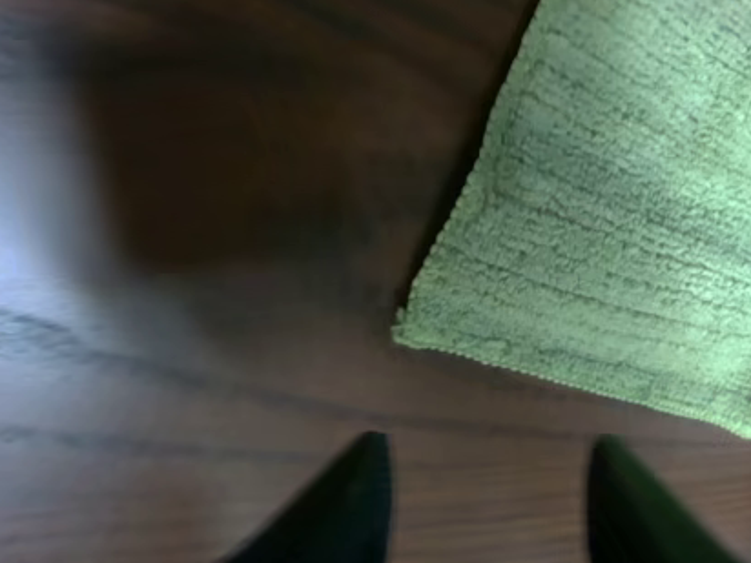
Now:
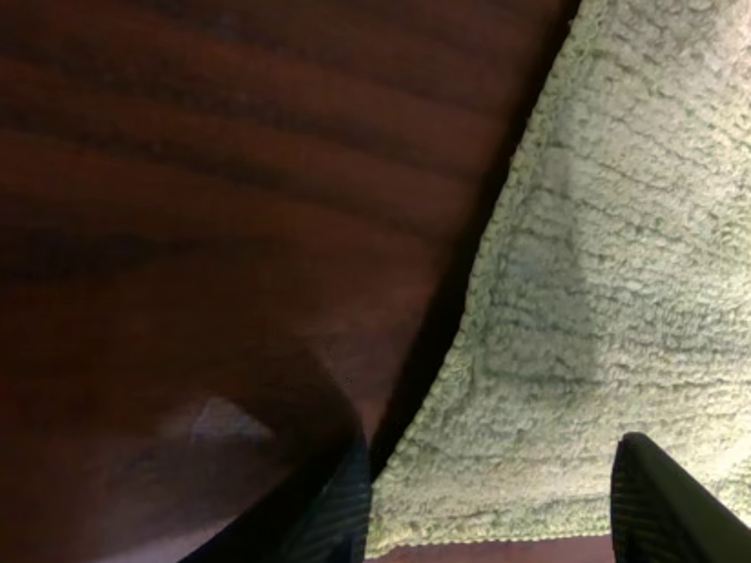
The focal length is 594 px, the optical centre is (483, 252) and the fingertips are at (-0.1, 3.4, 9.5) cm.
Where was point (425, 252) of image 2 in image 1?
[455, 104]
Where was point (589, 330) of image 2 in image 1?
[580, 184]
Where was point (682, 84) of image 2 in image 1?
out of view
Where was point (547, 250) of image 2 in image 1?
[548, 115]
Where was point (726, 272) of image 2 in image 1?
[707, 171]
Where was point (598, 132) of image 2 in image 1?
[588, 27]
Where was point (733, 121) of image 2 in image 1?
[705, 37]
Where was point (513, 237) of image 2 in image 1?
[520, 98]
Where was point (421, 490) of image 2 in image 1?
[448, 292]
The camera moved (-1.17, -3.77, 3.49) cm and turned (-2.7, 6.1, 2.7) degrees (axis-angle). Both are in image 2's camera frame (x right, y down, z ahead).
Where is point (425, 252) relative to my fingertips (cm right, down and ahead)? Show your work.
In image 1: (455, 104)
Lens distortion: small
Without the rotation = (455, 104) rotated by (2.7, -6.1, -2.7) degrees = (382, 75)
Parallax in y = 75 − 252 = -177 px
Pixels from centre = 75 − 252 = -177 px
Depth = (focal length × move down − pixels from centre × move ahead) ÷ parallax = (594 × (-3.77) − (-177) × 3.49) ÷ (-177) = (-2239.38 − (-617.73)) ÷ (-177) = -1621.65 ÷ (-177) = 9.2 cm
Right of the camera = (x − centre x) × depth ÷ focal length = (425 − 483) × 9.2 ÷ 594 = -0.9 cm
Down from the camera = (y − centre y) × depth ÷ focal length = (252 − 252) × 9.2 ÷ 594 = 0.0 cm
Offset = (right, down, depth) − fingertips = (-0.9, 0.0, 9.2) − (-0.1, 3.4, 9.5) = (-0.8, -3.4, -0.3) cm
Would closing now pinch that exact spot? no
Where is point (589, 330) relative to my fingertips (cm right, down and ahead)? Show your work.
In image 1: (580, 184)
Lens distortion: small
Without the rotation = (580, 184) rotated by (2.7, -6.1, -2.7) degrees = (512, 153)
Parallax in y = 153 − 330 = -177 px
Pixels from centre = 153 − 252 = -99 px
Depth = (focal length × move down − pixels from centre × move ahead) ÷ parallax = (594 × (-3.77) − (-99) × 3.49) ÷ (-177) = (-2239.38 − (-345.51)) ÷ (-177) = -1893.87 ÷ (-177) = 10.7 cm
Right of the camera = (x − centre x) × depth ÷ focal length = (589 − 483) × 10.7 ÷ 594 = 1.9 cm
Down from the camera = (y − centre y) × depth ÷ focal length = (330 − 252) × 10.7 ÷ 594 = 1.4 cm
Offset = (right, down, depth) − fingertips = (1.9, 1.4, 10.7) − (-0.1, 3.4, 9.5) = (2.0, -2.0, 1.2) cm
Would closing now pinch that exact spot? no
